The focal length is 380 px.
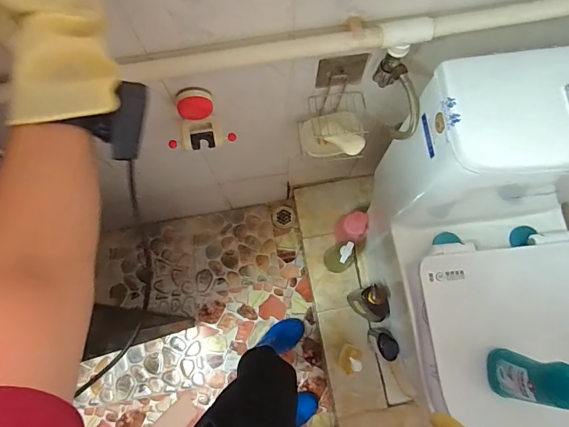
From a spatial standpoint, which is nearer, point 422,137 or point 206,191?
point 422,137

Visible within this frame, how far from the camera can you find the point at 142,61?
1.584ft

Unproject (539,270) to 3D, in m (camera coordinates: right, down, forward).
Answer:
(0.534, 0.120, 0.790)

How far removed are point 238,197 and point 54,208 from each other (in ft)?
3.538

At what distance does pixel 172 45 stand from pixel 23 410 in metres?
0.435

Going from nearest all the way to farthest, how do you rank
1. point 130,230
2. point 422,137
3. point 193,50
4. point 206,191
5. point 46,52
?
point 46,52, point 193,50, point 422,137, point 206,191, point 130,230

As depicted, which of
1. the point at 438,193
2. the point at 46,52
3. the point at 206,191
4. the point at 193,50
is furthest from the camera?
the point at 206,191

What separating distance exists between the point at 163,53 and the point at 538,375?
0.723m

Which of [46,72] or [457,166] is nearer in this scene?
[46,72]

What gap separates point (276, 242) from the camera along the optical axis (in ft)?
4.452

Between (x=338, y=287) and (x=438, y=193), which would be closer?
(x=438, y=193)

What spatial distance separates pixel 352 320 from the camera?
117.7cm

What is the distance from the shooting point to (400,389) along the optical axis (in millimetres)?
1116

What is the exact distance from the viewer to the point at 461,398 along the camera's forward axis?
0.821 m

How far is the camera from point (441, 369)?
846mm

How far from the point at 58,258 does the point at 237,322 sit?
1062 mm

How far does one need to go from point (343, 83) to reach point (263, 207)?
2.561ft

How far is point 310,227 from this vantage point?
1.254m

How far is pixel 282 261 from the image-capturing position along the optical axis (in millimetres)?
1342

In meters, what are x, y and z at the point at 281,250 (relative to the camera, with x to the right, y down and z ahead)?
(-0.011, 0.134, 1.353)

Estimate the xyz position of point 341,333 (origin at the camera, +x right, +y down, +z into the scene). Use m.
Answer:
(0.175, 0.372, 1.168)

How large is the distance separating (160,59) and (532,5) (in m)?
0.516

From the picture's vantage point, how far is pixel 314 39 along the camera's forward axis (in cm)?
51.1
